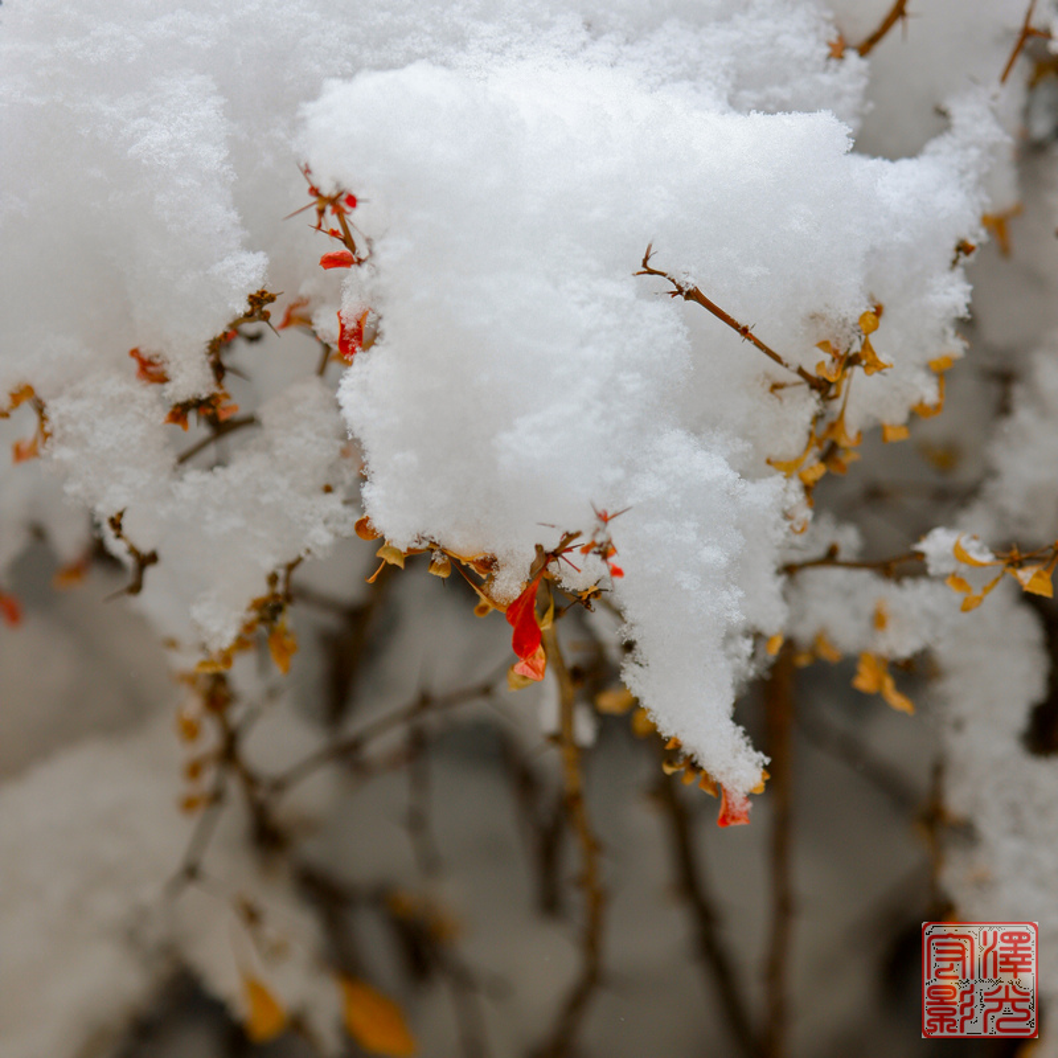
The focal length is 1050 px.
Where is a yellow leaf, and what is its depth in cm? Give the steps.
Position in the image: (262, 1012)
Edge pixels: (251, 977), (270, 1038)
Size in pixels = sqrt((270 - 251)**2 + (1038 - 977)**2) = 64 px
True size ~ 1.6 cm
Depth = focal length * true size / size in pixels = 1050 * 1.6 / 64 = 26.2 cm
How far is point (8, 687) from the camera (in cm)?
27.6
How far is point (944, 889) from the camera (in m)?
0.265
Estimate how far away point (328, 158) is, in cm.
15.9
